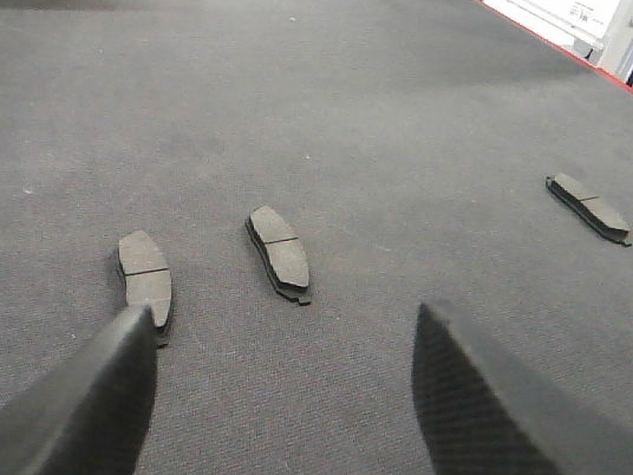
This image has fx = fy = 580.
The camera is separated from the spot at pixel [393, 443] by fifteen inches.
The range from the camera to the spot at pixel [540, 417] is three inches.
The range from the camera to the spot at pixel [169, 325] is seventeen inches.
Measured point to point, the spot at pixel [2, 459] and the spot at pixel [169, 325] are fourteen inches apart.
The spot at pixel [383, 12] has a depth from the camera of forty-two inches.
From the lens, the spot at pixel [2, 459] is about three inches away.
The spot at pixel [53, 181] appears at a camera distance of twenty inches.
